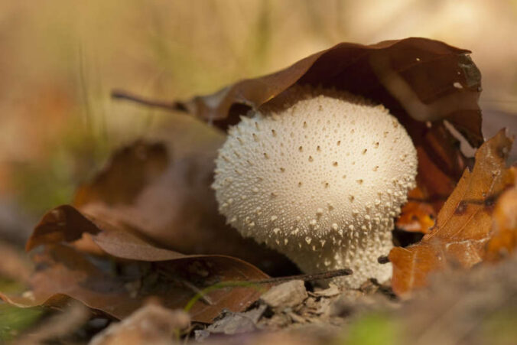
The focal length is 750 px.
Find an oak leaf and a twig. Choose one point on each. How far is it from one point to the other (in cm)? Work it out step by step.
Oak leaf: pixel (457, 222), depth ≈ 13.5 cm
Twig: pixel (305, 277), depth ≈ 13.8 cm
Gap in the image plane ≈ 2.9 cm
Depth gap = 13.8 - 13.5 = 0.3 cm
Total distance = √(gap in the image plane² + depth gap²) = √(2.9² + 0.3²) = 2.9 cm
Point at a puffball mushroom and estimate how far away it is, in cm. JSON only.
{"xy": [318, 182], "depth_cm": 13.9}
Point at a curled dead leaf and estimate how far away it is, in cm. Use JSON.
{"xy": [386, 83], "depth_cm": 15.7}
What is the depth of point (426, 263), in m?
0.13
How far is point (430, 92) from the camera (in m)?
0.15
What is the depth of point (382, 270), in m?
0.16
